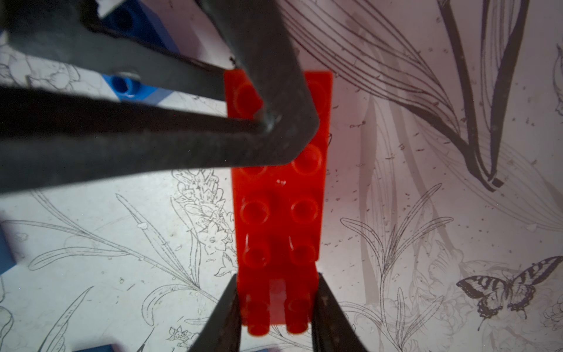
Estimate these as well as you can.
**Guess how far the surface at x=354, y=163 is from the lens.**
12.8 cm

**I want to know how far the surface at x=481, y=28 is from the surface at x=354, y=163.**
9.6 cm

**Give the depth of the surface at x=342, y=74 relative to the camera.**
11.2 cm

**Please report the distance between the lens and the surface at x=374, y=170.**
13.0 cm

